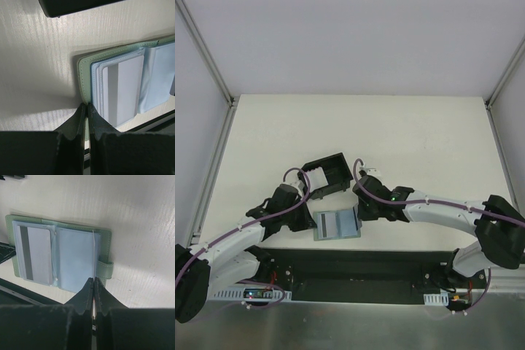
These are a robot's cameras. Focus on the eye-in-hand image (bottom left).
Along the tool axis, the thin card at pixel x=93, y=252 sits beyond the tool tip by 5 cm.
